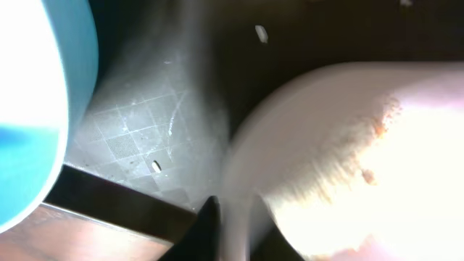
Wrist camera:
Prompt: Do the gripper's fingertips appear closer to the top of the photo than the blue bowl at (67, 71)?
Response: no

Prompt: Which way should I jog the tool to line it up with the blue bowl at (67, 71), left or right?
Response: left

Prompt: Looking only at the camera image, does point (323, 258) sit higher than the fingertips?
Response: no

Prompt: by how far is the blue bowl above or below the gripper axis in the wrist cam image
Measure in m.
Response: up: 0.06 meters

